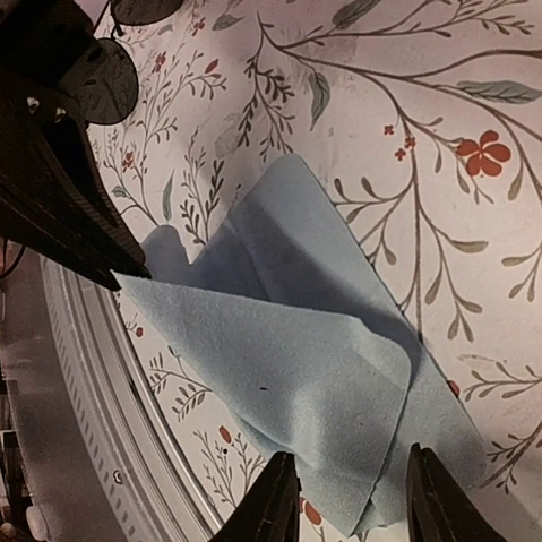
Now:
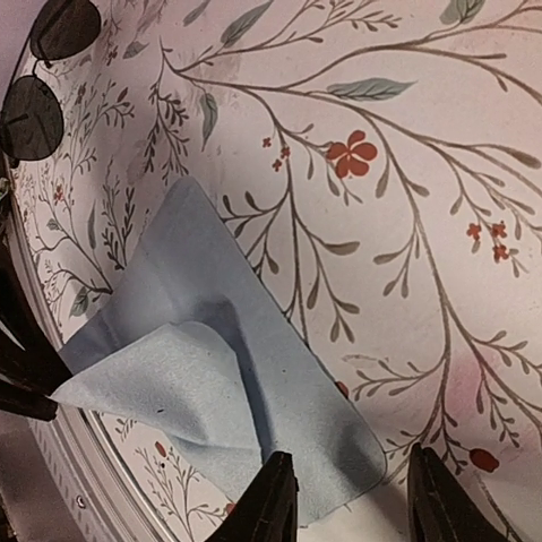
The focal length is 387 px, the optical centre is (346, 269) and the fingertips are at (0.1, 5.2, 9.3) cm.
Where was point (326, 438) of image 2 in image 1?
[429, 437]
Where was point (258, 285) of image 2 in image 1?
[371, 275]
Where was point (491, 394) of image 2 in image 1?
out of view
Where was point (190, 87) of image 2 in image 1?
[296, 65]
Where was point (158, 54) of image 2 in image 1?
[256, 29]
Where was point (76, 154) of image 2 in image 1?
[152, 122]
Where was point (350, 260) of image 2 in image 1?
[476, 259]
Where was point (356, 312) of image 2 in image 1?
[479, 312]
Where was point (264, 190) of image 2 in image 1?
[384, 178]
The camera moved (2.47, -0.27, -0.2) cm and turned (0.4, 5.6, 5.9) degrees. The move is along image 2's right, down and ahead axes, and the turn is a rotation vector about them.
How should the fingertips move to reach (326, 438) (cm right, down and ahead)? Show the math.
In image 1: (429, 437)
Lens distortion: too large to triangulate
Depth by eye ≈ 10.8 cm
Right of the camera ≈ -0.6 cm
Down from the camera ≈ 5.0 cm
From the fingertips = (right, down, depth) - fingertips = (-0.6, 5.0, 10.8) - (0.1, 5.2, 9.3) = (-0.7, -0.2, 1.5) cm
Is that point where the fingertips would close? maybe
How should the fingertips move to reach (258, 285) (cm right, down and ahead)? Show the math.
In image 1: (371, 275)
Lens distortion: small
Corrected for the turn = (371, 275) rotated by (-0.4, -5.6, -5.9) degrees = (334, 277)
Disparity in x = 334 - 258 = 76 px
Pixels from centre = 334 - 346 = -12 px
Depth = (focal length × move right - pixels from centre × move ahead) / disparity = (387 × 2.47 - (-12) × (-0.2)) / 76 = (955.89 - 2.4) / 76 = 953.49 / 76 = 12.5 cm
Right of the camera = (x - centre x) × depth / focal length = (258 - 346) × 12.5 / 387 = -2.8 cm
Down from the camera = (y - centre y) × depth / focal length = (285 - 269) × 12.5 / 387 = 0.5 cm
From the fingertips = (right, down, depth) - fingertips = (-2.8, 0.5, 12.5) - (0.1, 5.2, 9.3) = (-2.9, -4.7, 3.2) cm
Is that point where the fingertips would close? no
